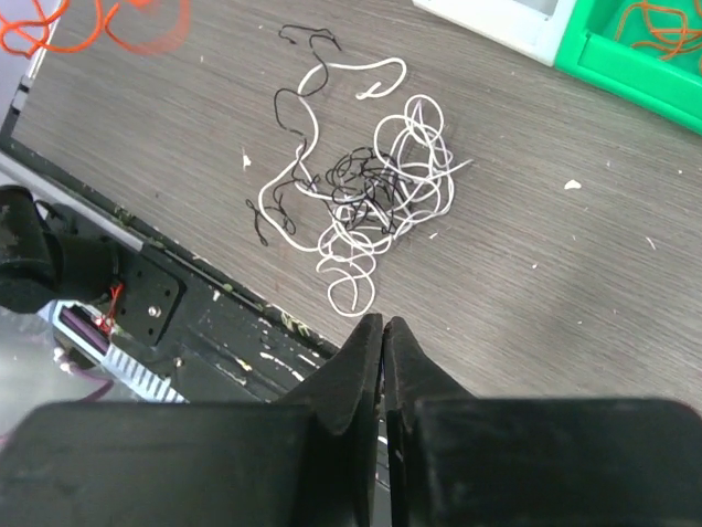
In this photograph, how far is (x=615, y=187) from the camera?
0.315 metres

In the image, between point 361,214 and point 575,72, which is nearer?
point 575,72

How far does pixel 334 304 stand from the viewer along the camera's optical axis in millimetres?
395

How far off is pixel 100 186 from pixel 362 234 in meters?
0.319

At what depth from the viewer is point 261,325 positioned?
1.383 ft

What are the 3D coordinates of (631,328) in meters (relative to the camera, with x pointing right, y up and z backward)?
(0.188, -0.044, -0.303)

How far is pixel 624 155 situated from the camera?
314 millimetres

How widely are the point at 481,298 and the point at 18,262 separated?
13.63 inches

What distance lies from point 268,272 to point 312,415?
0.389m

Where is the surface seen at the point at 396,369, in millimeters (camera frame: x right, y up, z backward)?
(10, -22, -97)

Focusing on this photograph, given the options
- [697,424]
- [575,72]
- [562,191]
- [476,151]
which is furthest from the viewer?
[476,151]

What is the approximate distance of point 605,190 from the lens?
31.7 centimetres

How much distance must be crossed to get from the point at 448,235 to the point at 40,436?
1.120 ft

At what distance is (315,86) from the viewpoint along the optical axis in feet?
1.384

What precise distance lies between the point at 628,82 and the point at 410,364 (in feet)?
0.914

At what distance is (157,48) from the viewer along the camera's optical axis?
1.654 ft

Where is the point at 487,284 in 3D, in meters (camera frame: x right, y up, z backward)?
(0.101, -0.016, -0.345)

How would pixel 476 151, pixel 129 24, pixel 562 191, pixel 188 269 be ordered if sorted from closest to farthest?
pixel 562 191 → pixel 476 151 → pixel 188 269 → pixel 129 24

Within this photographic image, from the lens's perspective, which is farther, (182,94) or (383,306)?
(182,94)

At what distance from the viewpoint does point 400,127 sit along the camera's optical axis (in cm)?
38.6

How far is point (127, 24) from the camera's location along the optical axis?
52.5cm

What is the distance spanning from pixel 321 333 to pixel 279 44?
263 millimetres

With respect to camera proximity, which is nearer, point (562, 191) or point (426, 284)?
point (562, 191)
